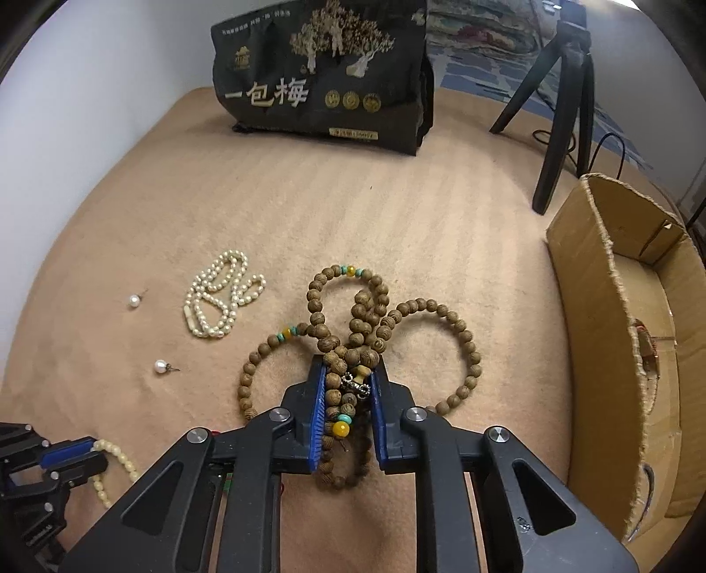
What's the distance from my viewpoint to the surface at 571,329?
118 millimeters.
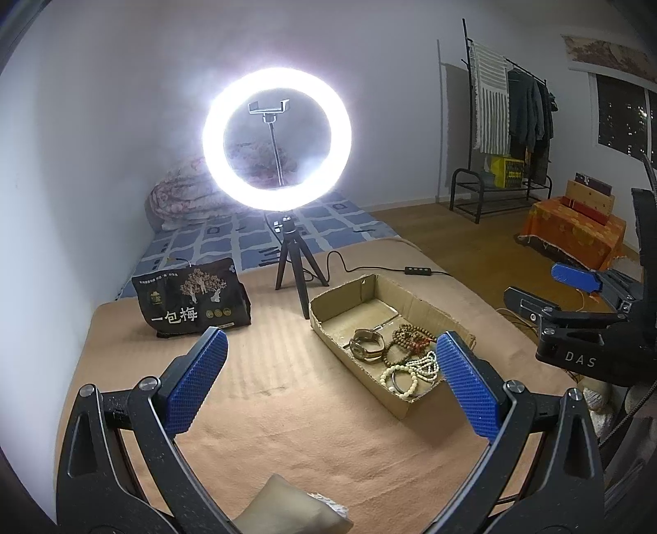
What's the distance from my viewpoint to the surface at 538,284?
1002 millimeters.
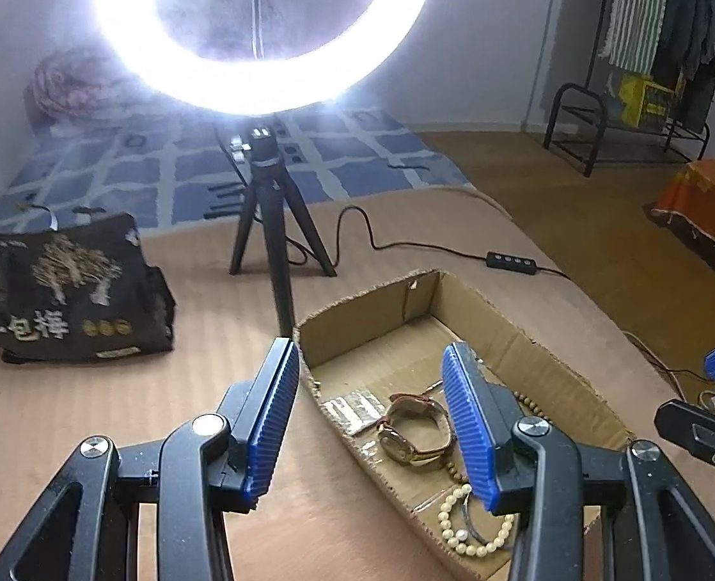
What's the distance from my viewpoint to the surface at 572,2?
1444 millimeters.
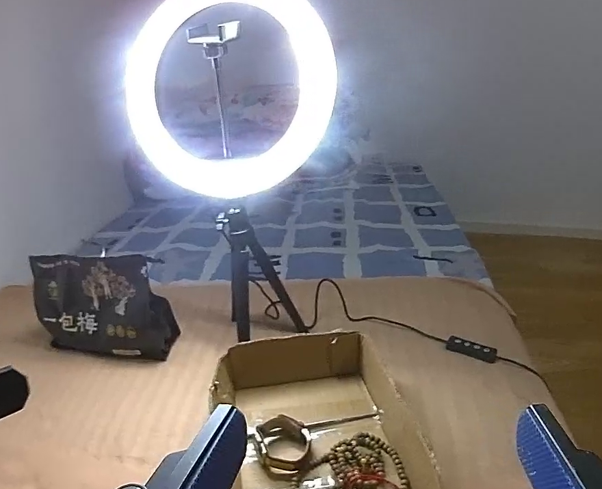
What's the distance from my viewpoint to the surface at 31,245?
854 millimeters.
